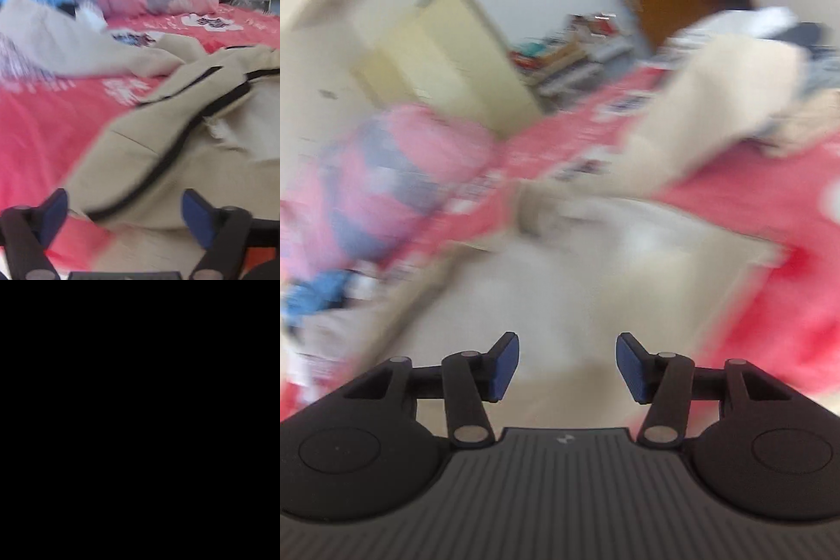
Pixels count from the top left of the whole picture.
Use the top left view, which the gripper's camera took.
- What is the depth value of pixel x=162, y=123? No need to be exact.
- About 11 in.
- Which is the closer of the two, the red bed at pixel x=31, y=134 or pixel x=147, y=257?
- Pixel x=147, y=257.
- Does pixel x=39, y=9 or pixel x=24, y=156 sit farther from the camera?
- Pixel x=39, y=9.
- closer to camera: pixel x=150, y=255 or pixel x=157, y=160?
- Pixel x=150, y=255.
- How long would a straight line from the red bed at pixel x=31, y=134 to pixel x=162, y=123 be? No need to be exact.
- About 7 in.
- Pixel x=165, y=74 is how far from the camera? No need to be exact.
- About 20 in.
